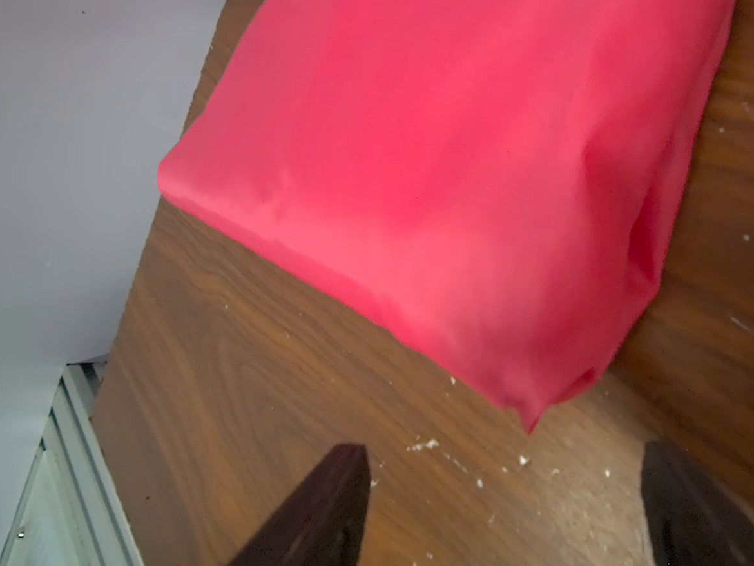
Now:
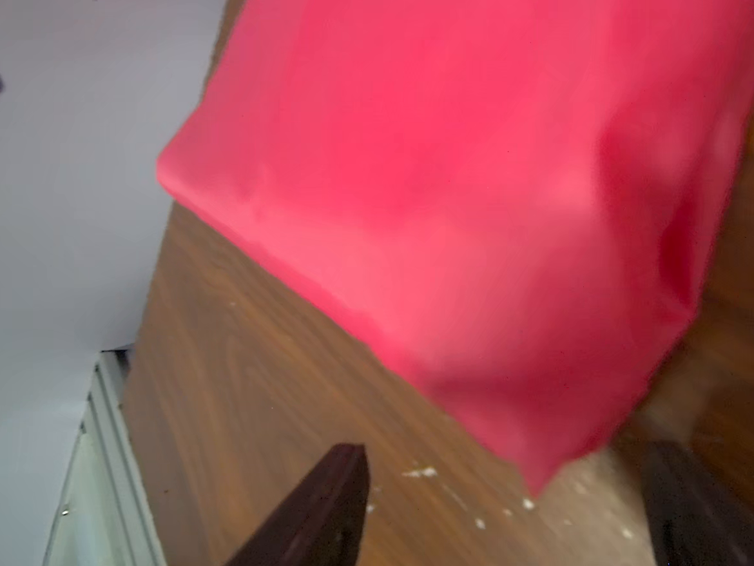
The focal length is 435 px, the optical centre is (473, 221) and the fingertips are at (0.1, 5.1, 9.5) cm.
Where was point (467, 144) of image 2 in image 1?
[472, 147]
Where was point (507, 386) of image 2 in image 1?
[511, 348]
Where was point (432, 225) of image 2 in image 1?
[445, 220]
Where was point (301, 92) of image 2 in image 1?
[317, 101]
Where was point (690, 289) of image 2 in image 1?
[653, 268]
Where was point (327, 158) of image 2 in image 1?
[344, 158]
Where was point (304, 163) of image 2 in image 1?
[322, 163]
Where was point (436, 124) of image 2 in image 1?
[444, 130]
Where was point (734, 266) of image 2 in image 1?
[686, 251]
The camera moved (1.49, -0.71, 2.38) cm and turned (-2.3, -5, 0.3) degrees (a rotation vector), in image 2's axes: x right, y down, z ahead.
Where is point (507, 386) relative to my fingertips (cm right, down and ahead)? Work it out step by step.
Same point in image 1: (511, 348)
Lens distortion: small
Corrected for the turn = (511, 348) rotated by (2.3, 5, -0.3) degrees = (550, 330)
Shift in y = 330 − 386 = -56 px
Pixels from centre = 330 − 221 = 109 px
Depth = (focal length × move down − pixels from centre × move ahead) ÷ shift = (435 × (-0.71) − 109 × 2.38) ÷ (-56) = (-308.85 − 259.42) ÷ (-56) = -568.27 ÷ (-56) = 10.1 cm
Right of the camera ≈ 0.8 cm
Down from the camera ≈ 3.6 cm
Offset = (right, down, depth) − fingertips = (0.8, 3.6, 10.1) − (0.1, 5.1, 9.5) = (0.7, -1.5, 0.6) cm
Between the fingers? maybe
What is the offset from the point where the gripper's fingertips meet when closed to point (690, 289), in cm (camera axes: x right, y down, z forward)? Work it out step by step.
Same point in image 1: (653, 268)
Lens distortion: small
Corrected for the turn = (653, 268) rotated by (2.3, 5, -0.3) degrees = (699, 251)
Shift in y = 251 − 289 = -38 px
Pixels from centre = 251 − 221 = 30 px
Depth = (focal length × move down − pixels from centre × move ahead) ÷ shift = (435 × (-0.71) − 30 × 2.38) ÷ (-38) = (-308.85 − 71.4) ÷ (-38) = -380.25 ÷ (-38) = 10.0 cm
Right of the camera ≈ 5.0 cm
Down from the camera ≈ 1.4 cm
Offset = (right, down, depth) − fingertips = (5.0, 1.4, 10.0) − (0.1, 5.1, 9.5) = (4.9, -3.7, 0.5) cm
Between the fingers? no
